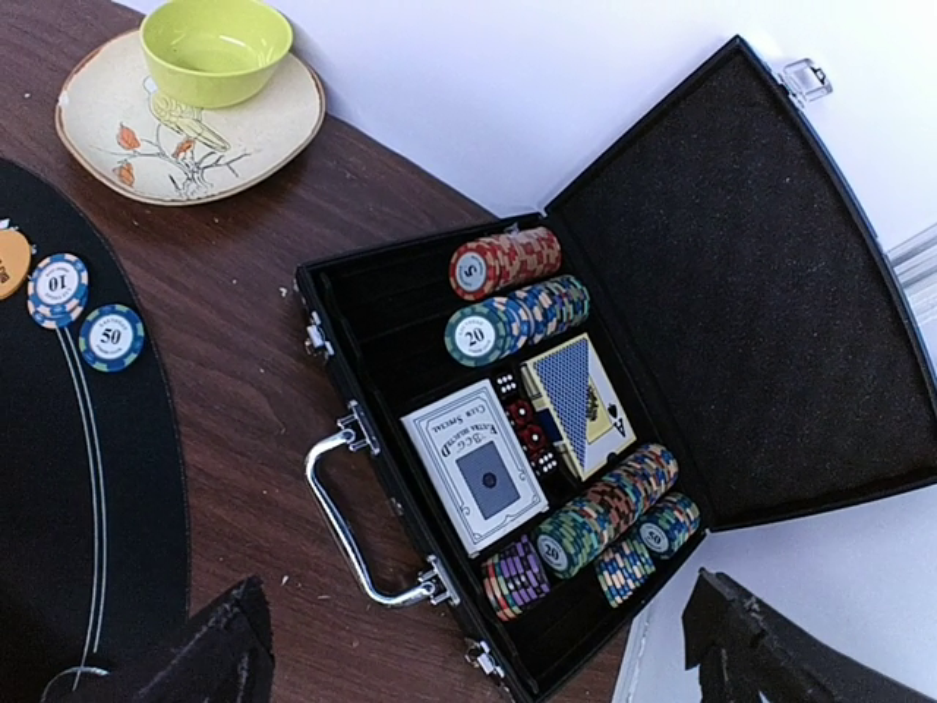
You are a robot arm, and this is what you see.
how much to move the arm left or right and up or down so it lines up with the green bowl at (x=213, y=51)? 20.7 centimeters to the left and 17.6 centimeters up.
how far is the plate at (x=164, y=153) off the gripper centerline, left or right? 21.4 centimeters to the left.
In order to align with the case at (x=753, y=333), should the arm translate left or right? Right.
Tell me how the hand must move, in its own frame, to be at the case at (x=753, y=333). 18.3 centimeters to the right, 2.3 centimeters down and 21.4 centimeters forward.
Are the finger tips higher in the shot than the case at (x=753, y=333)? No.
